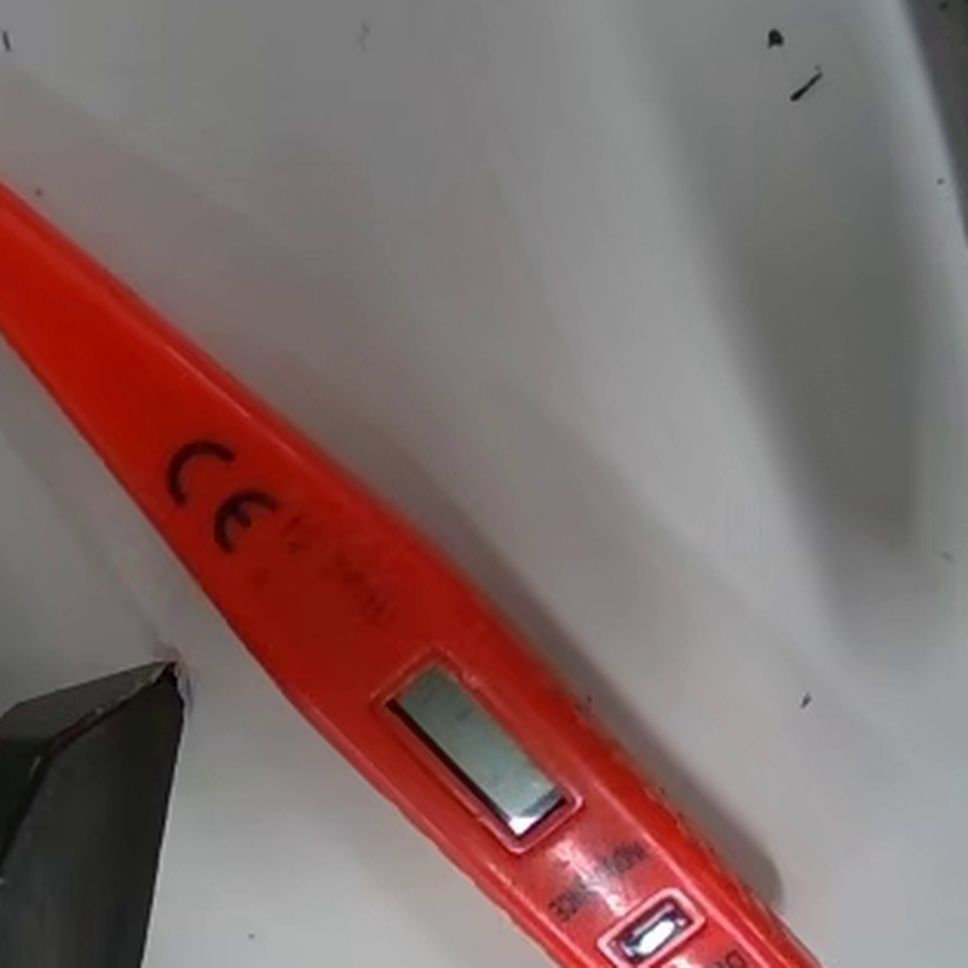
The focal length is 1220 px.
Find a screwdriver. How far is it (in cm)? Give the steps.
Location: (363, 623)
Opposite edges: (169, 545), (288, 426)
Size in pixels = sqrt((288 - 169)**2 + (545 - 426)**2) = 168 px
True size ~ 1.3 cm
Depth = focal length * true size / size in pixels = 1220 * 1.3 / 168 = 9.4 cm
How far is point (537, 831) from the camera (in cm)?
10.4
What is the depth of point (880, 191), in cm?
9.9
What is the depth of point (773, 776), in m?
0.116
